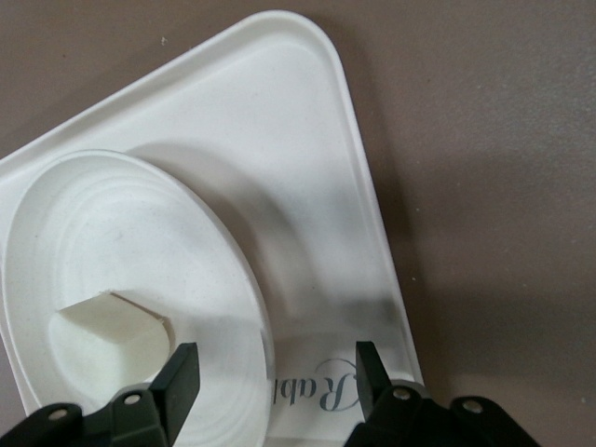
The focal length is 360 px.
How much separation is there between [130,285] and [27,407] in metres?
0.164

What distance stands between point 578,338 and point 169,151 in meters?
0.197

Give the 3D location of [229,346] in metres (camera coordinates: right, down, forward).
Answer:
(-0.038, 0.066, 0.195)

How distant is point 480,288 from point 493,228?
24 mm

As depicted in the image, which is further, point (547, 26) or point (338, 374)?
point (338, 374)

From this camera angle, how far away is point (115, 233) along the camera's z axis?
21.6 cm

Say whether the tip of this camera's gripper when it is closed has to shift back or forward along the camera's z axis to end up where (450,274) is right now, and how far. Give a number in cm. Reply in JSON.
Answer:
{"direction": "back", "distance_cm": 1.8}

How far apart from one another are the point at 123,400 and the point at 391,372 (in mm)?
109

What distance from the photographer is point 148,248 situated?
207mm

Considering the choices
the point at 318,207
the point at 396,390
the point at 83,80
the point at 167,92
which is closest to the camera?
the point at 396,390

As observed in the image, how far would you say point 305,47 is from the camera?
0.485ft

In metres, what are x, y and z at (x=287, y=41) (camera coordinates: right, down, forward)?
(-0.005, -0.077, 0.151)

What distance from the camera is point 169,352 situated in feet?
0.680

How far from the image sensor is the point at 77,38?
0.210 metres

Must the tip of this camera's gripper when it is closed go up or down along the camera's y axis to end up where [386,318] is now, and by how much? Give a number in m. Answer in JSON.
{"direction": "up", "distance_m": 0.018}

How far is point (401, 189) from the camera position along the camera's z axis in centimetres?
14.9

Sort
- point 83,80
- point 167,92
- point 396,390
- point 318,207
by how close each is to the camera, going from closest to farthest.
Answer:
point 396,390
point 318,207
point 167,92
point 83,80

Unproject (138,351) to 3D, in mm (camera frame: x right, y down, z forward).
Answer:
(-84, 65, 185)

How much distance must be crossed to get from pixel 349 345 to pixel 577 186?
0.360ft

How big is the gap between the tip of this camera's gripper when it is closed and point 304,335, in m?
0.019

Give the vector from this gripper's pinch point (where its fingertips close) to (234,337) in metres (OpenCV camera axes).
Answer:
(-0.025, 0.001, 0.029)

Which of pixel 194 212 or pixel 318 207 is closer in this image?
pixel 318 207

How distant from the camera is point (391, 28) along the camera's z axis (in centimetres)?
14.0

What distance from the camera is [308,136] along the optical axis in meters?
0.157

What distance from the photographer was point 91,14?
0.663 ft

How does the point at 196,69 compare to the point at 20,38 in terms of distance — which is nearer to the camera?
the point at 196,69

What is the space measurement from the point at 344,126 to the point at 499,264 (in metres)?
0.082
